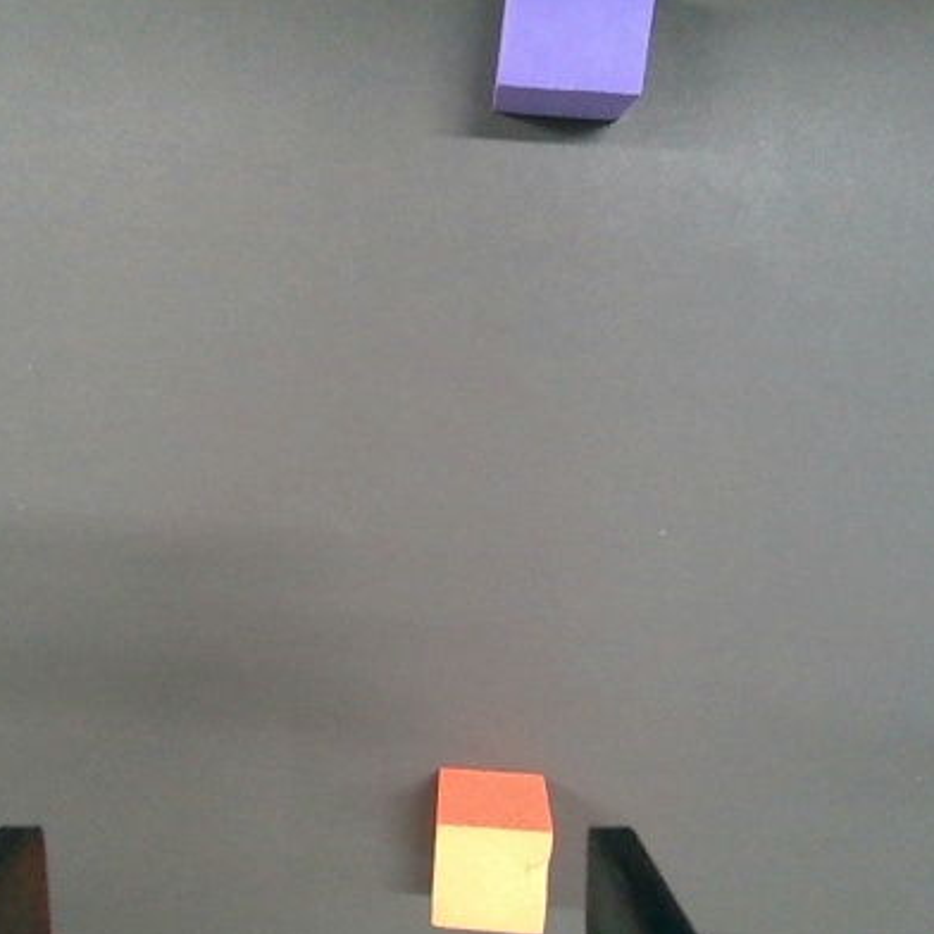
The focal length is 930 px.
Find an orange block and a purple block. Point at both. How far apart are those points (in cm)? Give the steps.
Orange block: at (494, 851), depth ≈ 46.8 cm
Purple block: at (573, 36), depth ≈ 38.0 cm
Gap in the image plane ≈ 36.9 cm
Depth gap = 46.8 - 38.0 = 8.8 cm
Distance = √(gap in the image plane² + depth gap²) = √(36.9² + 8.8²) = 37.9 cm
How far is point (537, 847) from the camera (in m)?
0.466
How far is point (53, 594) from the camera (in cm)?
53.2
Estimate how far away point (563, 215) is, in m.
0.453
